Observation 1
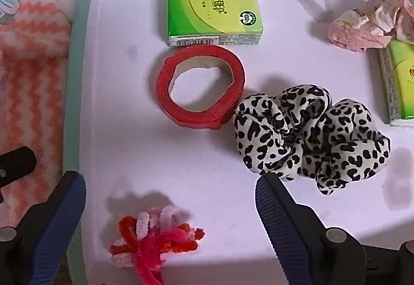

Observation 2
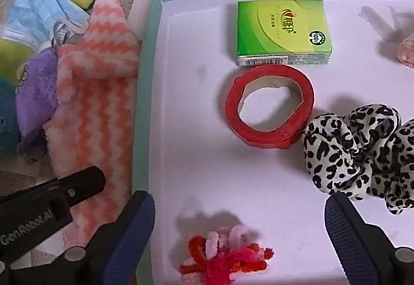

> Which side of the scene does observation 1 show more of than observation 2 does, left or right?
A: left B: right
B
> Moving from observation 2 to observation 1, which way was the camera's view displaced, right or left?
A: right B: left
A
